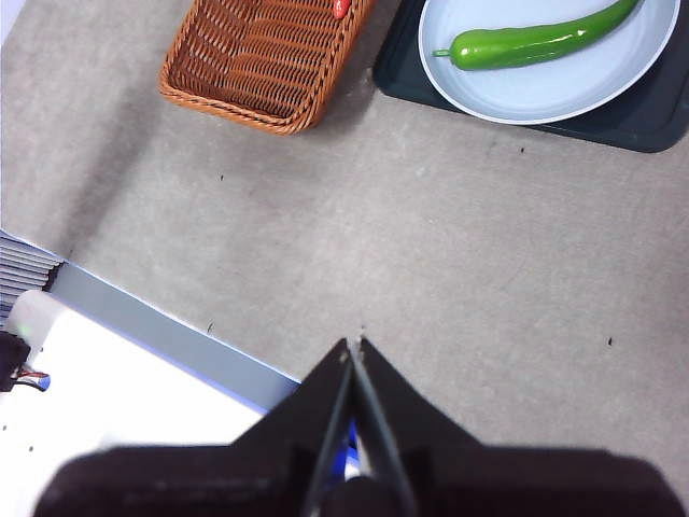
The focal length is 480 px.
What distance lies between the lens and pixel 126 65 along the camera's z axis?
2.021ft

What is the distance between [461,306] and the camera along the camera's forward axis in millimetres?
395

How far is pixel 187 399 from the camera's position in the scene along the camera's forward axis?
1.577 ft

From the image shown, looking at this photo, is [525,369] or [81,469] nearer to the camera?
[81,469]

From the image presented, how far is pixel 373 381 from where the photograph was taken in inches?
3.99

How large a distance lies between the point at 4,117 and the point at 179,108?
31.4cm

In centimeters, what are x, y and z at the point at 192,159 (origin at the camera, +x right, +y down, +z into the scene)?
(-17.7, -10.7, 53.7)

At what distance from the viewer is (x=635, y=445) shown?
13.00 inches

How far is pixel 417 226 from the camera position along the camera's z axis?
424 millimetres

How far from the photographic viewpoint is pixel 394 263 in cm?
42.4

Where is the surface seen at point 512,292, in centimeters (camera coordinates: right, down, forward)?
(12.6, 2.8, 38.3)

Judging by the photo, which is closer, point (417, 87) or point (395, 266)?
point (395, 266)

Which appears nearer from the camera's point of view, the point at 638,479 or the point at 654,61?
the point at 638,479

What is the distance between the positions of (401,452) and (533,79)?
410 mm

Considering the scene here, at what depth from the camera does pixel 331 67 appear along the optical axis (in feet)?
1.376

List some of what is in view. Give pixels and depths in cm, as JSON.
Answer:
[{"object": "pepper", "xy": [533, 41], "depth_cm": 39.1}, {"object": "plate", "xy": [560, 91], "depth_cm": 40.2}]

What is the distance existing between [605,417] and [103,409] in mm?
476

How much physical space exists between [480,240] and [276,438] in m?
0.346
